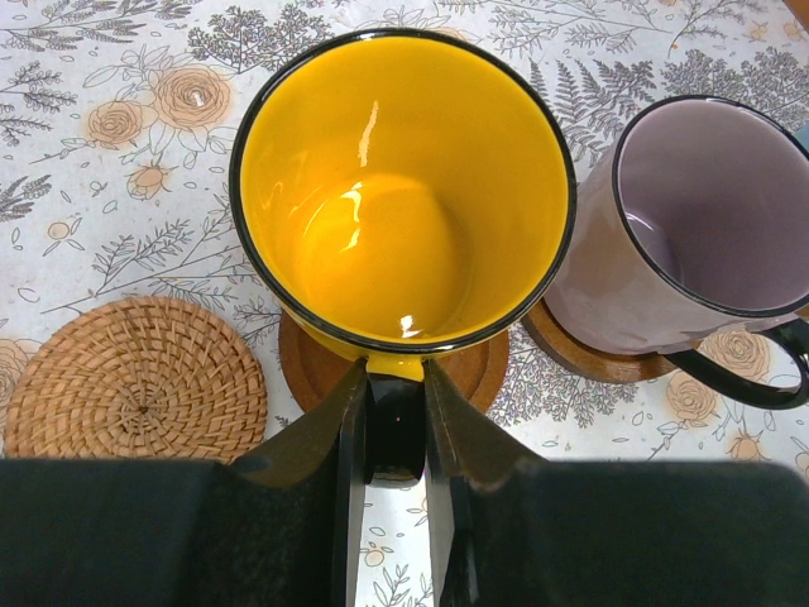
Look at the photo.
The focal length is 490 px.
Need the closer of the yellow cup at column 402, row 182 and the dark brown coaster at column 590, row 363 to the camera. The yellow cup is nearer.
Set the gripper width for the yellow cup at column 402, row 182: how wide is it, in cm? My estimate is 8.5 cm.
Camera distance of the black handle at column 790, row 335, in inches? The depth is 6.8 in.
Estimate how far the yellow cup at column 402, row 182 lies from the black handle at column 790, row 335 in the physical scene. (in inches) Straight line: 5.9 in.
